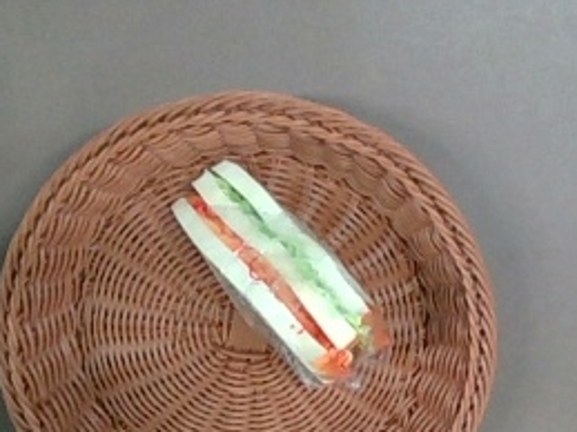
Input: Measure the straight-line distance from the point at column 517, row 288 to the sandwich at column 270, row 270. I need it in metres.
Output: 0.186 meters
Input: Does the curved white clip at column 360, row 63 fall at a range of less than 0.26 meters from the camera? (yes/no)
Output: No curved white clip in view, so I can't say.
